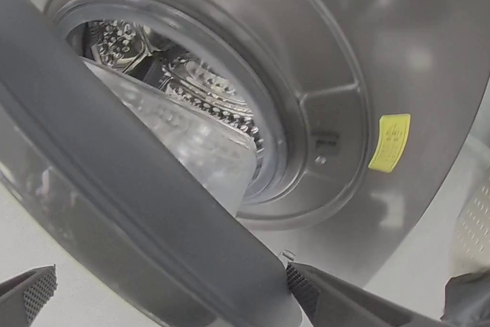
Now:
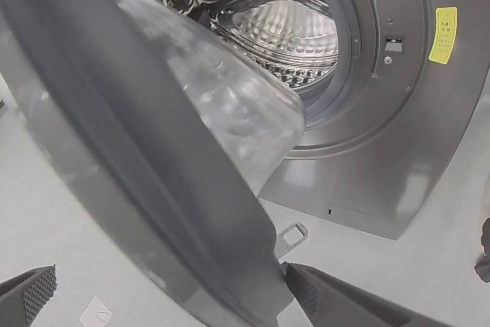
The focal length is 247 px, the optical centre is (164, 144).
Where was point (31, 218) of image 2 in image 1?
[1, 256]
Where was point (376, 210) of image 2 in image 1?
[329, 270]
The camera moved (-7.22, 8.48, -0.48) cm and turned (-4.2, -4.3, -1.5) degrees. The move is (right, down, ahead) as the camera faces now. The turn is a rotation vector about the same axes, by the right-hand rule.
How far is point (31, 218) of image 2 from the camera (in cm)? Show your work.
In image 1: (1, 256)
Lens distortion: too large to triangulate
Depth by eye: about 111.2 cm
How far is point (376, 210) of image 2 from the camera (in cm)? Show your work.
In image 1: (329, 270)
Lens distortion: too large to triangulate
Depth by eye: about 35.5 cm
